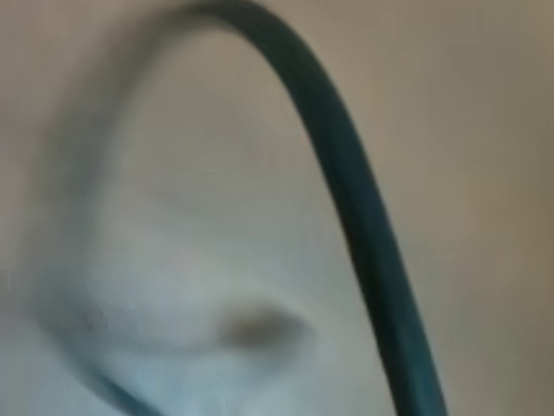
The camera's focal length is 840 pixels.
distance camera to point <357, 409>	14.8 in
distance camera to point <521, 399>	18.8 in
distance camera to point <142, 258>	11.6 in
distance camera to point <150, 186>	11.5 in
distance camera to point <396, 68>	14.5 in
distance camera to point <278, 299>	13.3 in
